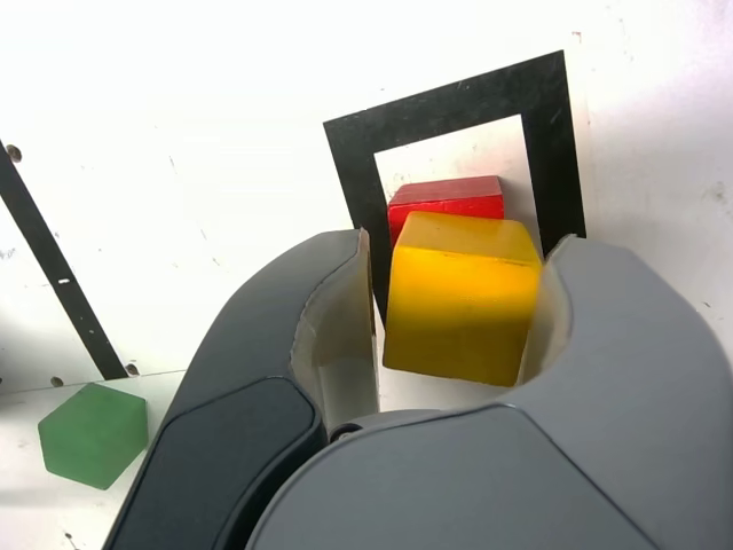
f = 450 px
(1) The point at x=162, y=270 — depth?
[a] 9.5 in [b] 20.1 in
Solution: a
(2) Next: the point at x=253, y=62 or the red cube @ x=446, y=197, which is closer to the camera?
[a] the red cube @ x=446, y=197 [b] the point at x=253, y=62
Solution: a
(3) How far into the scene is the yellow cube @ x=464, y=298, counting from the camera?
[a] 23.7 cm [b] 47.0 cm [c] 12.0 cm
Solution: c
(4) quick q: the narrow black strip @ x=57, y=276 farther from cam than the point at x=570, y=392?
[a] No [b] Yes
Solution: b
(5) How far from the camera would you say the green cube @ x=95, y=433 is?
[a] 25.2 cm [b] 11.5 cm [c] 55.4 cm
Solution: a
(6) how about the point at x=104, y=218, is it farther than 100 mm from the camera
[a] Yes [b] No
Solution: a
